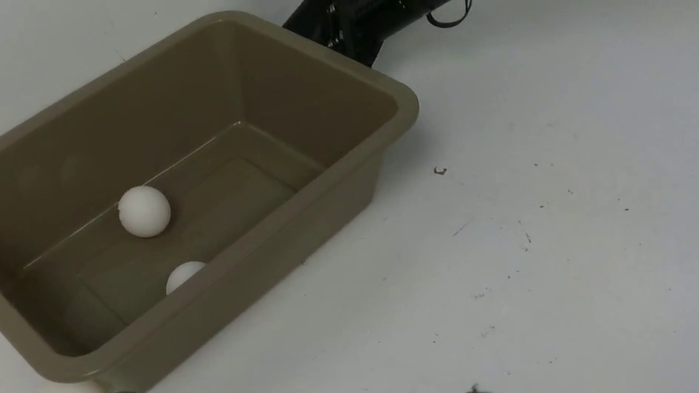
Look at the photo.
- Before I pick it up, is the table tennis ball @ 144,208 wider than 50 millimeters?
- No
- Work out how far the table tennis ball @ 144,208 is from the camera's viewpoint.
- It's roughly 517 millimeters from the lens.
